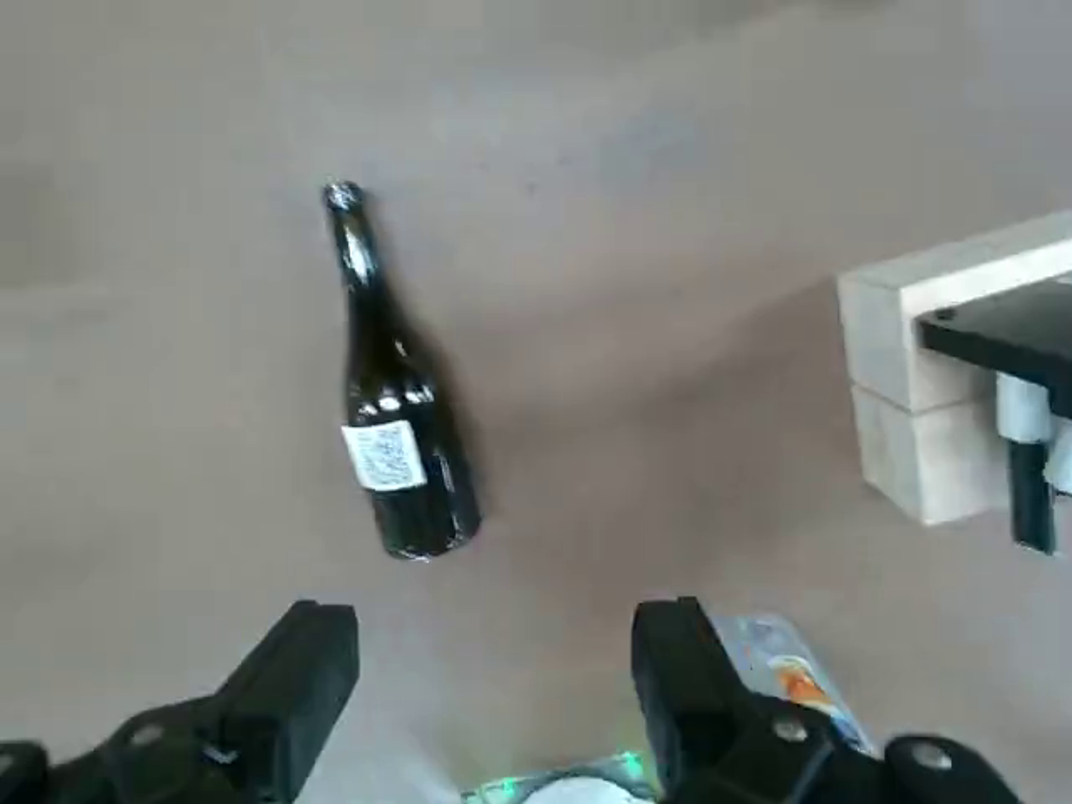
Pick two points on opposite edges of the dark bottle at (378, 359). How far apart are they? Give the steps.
Actual span ~ 29.7 cm
Edges: (324, 188), (441, 556)
Span in pixels = sqrt((441 - 324)**2 + (556 - 188)**2) = 386 px
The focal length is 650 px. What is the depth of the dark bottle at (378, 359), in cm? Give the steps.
Depth = focal length * actual span / span in pixels = 650 * 29.7 / 386 = 50.0 cm
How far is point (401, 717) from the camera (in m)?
0.66
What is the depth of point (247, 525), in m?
0.59
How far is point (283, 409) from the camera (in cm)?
56.2
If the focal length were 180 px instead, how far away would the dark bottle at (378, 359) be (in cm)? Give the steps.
Depth = focal length * actual span / span in pixels = 180 * 29.7 / 386 = 13.8 cm
